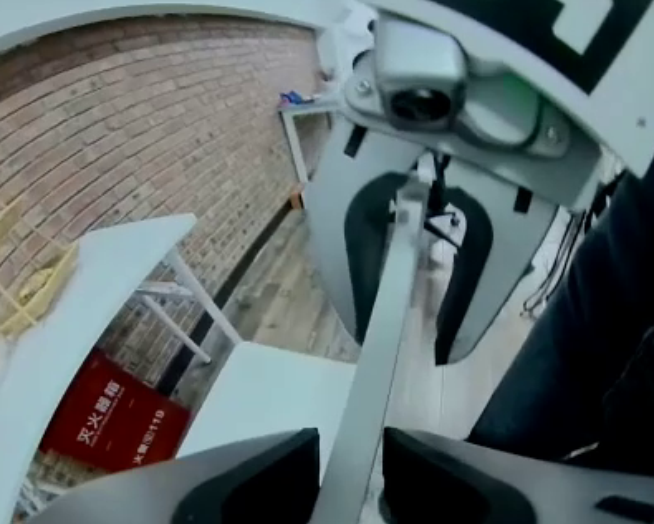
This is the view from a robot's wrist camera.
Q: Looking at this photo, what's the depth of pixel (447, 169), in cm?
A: The camera is 11.1 cm from pixel (447, 169).
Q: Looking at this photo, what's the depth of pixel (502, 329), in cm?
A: The camera is 95.5 cm from pixel (502, 329).
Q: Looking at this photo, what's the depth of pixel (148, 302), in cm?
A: The camera is 79.7 cm from pixel (148, 302).
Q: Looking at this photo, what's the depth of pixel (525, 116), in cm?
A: The camera is 8.5 cm from pixel (525, 116).
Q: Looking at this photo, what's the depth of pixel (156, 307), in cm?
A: The camera is 82.7 cm from pixel (156, 307).
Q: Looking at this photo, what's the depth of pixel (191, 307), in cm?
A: The camera is 119.7 cm from pixel (191, 307).
